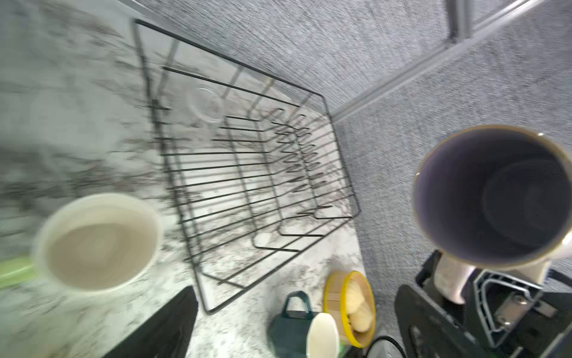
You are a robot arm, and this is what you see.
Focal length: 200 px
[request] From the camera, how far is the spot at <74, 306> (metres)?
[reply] ~0.221 metres
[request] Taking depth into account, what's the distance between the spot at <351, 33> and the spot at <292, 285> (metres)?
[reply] ~0.634 metres
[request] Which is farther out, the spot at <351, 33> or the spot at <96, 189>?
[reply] The spot at <351, 33>
